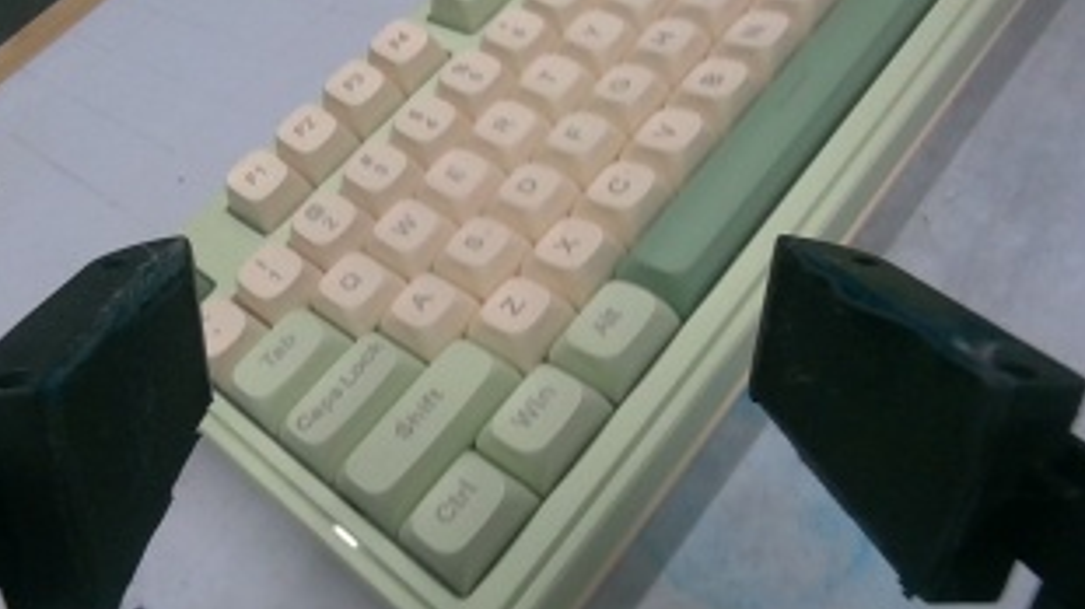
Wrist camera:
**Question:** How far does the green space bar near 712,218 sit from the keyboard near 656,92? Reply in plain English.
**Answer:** The green space bar near 712,218 lies at a distance from the keyboard near 656,92 of about 1.7 inches.

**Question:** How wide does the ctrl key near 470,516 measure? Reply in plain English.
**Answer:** A grasp on the ctrl key near 470,516 requires a jaw opening of about 0.8 inches.

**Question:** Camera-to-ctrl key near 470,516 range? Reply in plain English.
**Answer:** Measured from the camera, the ctrl key near 470,516 is 5.4 inches away.

